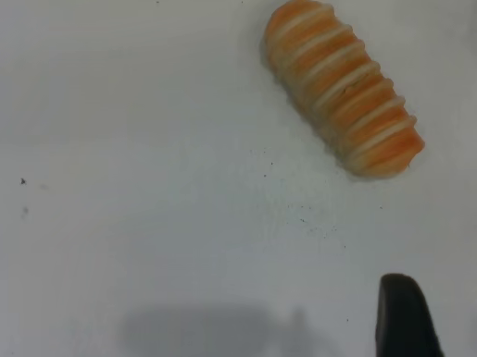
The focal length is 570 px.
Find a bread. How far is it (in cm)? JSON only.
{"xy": [338, 87], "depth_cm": 38.8}
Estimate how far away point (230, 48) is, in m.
0.428
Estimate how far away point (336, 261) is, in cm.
40.2
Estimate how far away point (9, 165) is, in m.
0.389
